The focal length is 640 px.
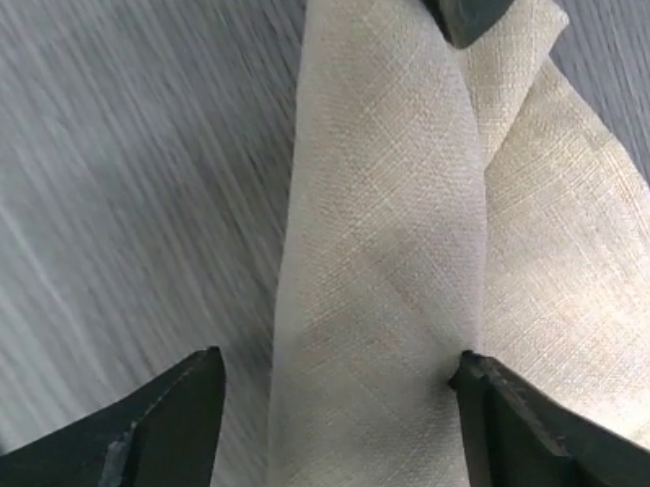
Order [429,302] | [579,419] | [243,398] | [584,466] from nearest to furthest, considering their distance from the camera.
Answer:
[584,466] < [579,419] < [429,302] < [243,398]

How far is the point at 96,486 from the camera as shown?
0.078 meters

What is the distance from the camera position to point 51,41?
0.478ft

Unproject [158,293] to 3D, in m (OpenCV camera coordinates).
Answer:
(-0.040, 0.012, 0.156)

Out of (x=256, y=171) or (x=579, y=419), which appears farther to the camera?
(x=256, y=171)

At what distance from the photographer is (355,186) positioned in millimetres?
132

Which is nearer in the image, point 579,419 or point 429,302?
point 579,419

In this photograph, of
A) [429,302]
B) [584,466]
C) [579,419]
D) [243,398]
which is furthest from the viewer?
[243,398]

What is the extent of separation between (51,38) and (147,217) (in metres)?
0.043

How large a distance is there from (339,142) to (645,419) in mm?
129

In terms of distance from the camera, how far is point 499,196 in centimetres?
16.6

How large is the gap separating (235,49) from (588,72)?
9.0cm

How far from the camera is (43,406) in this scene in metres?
0.155

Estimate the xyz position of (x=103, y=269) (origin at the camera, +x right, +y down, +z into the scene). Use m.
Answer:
(-0.052, 0.006, 0.153)

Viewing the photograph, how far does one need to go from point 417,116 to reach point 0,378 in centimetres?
11.4

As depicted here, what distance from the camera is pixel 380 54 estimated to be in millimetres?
128

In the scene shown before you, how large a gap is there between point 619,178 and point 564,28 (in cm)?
4.2

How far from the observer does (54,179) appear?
0.149 metres

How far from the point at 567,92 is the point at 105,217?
0.120m

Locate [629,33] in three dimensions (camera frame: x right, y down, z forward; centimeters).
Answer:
(7.9, -5.5, 16.6)

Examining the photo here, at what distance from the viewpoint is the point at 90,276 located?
0.502ft

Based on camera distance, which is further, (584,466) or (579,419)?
(579,419)

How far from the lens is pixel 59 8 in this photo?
0.476 feet
